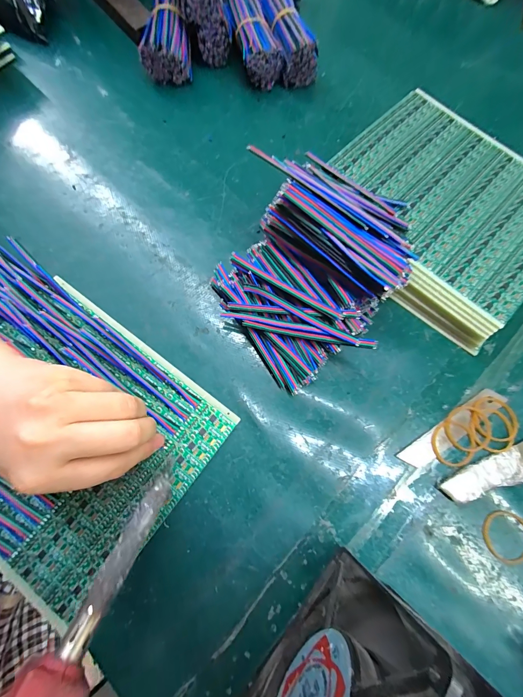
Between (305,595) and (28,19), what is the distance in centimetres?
58.3

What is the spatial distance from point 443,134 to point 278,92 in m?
0.178

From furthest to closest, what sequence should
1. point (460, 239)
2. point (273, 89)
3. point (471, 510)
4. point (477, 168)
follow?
point (273, 89) → point (477, 168) → point (460, 239) → point (471, 510)

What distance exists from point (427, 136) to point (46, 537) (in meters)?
0.444

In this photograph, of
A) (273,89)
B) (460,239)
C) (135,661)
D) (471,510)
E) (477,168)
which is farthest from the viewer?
(273,89)

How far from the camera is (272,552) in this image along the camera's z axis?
20.6 cm

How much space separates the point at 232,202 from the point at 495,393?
0.915 feet

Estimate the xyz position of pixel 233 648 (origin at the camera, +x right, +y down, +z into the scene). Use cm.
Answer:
(-1.7, 18.4, 19.0)

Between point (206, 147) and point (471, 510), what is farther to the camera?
point (206, 147)

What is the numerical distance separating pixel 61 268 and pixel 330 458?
271 mm

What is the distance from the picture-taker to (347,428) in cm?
23.1

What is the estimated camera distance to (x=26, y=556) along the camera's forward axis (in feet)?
0.656

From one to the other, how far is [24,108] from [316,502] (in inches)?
18.03

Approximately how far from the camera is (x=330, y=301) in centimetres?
22.9

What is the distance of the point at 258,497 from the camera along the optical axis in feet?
0.711

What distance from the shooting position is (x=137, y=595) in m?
0.197

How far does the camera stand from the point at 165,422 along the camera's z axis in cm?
22.9

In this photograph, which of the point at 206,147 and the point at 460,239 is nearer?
the point at 460,239

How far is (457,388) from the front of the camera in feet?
0.803

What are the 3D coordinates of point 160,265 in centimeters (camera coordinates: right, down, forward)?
(-8.8, -7.2, 27.0)

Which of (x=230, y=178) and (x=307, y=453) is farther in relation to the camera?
(x=230, y=178)

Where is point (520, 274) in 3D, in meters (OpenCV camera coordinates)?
(0.205, -0.058, 0.245)

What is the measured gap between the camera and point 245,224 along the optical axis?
285 millimetres
